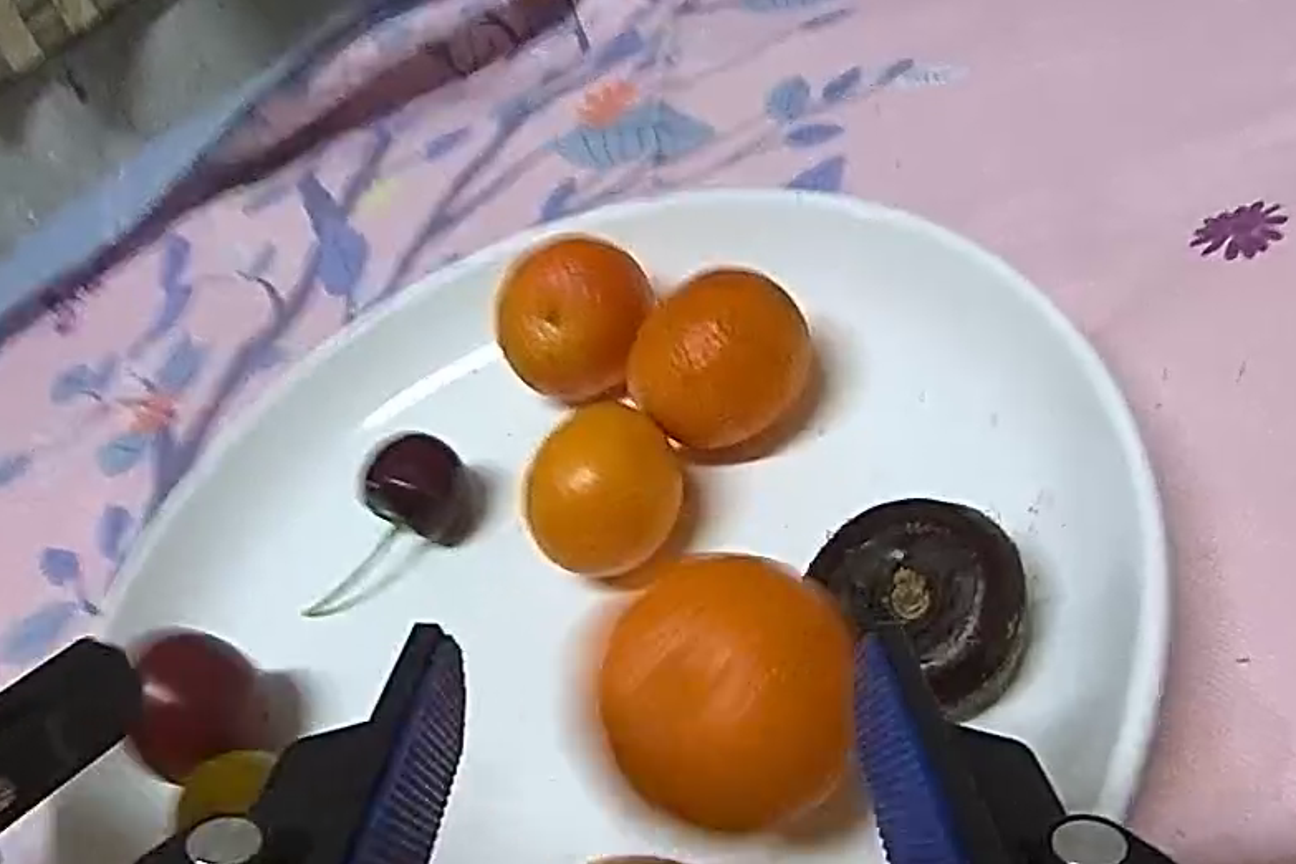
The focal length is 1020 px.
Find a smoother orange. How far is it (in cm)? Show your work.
Pixel: (568, 315)
Edges: (540, 391), (597, 240)
Size in the image = √((597 - 540)² + (391 - 240)²) = 161 px
True size ≈ 4.2 cm
Depth = focal length · true size / size in the image = 1020 · 4.2 / 161 = 26.6 cm
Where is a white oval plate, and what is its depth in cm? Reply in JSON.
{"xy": [964, 389], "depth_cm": 21.5}
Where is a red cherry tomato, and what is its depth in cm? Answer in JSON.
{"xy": [201, 687], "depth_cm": 20.7}
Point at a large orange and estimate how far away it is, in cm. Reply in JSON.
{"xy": [724, 672], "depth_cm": 14.8}
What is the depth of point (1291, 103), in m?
0.244
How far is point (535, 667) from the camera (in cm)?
22.1
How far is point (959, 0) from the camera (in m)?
0.363
